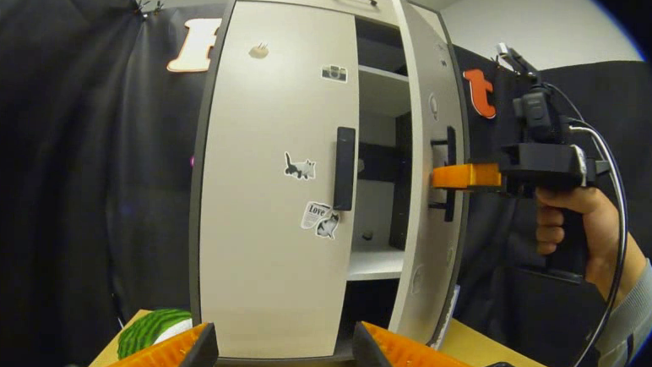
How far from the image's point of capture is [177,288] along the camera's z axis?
742 mm

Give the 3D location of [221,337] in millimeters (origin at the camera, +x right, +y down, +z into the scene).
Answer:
(-177, 309, 378)

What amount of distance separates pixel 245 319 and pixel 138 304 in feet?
2.12

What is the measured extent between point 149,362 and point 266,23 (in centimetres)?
54.5

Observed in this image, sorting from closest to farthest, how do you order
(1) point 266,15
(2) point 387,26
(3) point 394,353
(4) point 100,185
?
(3) point 394,353 → (1) point 266,15 → (2) point 387,26 → (4) point 100,185

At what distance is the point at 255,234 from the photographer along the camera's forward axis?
0.40 meters

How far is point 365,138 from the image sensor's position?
75.2 cm

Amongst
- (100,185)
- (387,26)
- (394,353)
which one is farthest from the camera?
(100,185)

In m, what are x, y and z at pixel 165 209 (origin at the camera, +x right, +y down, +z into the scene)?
(-0.500, 0.084, 0.738)

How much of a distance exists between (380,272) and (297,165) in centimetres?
27.0

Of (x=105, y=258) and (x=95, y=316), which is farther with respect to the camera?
(x=105, y=258)

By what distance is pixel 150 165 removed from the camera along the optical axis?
2.378 ft

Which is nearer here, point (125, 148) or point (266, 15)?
point (266, 15)

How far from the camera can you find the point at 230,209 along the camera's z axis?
387 mm

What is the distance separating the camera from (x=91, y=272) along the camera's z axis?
54.9 centimetres

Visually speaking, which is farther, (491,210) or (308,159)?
(491,210)

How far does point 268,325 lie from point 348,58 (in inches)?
21.83

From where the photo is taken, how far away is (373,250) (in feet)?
2.21

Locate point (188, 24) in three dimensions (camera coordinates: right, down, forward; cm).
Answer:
(-47.3, -70.4, 75.3)

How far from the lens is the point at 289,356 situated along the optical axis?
413 mm

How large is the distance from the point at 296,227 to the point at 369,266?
0.20 metres

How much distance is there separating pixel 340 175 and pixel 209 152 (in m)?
0.20

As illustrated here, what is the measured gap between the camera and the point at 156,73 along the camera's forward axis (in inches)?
28.71
